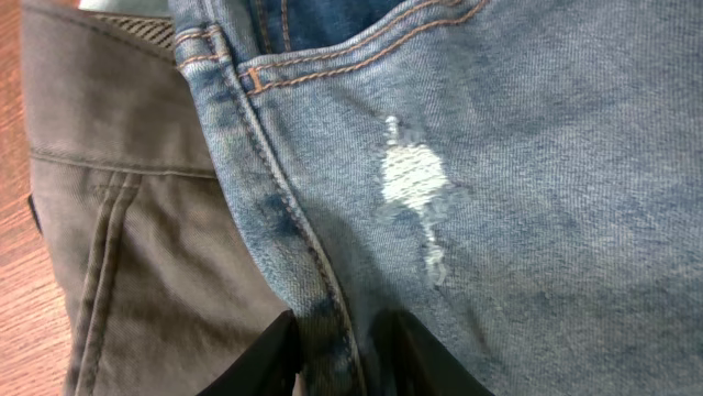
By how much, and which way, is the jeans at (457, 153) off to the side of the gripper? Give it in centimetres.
That's 2.8 centimeters right.
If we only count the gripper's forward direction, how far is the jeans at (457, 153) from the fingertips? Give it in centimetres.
About 1.4 centimeters, forward only.
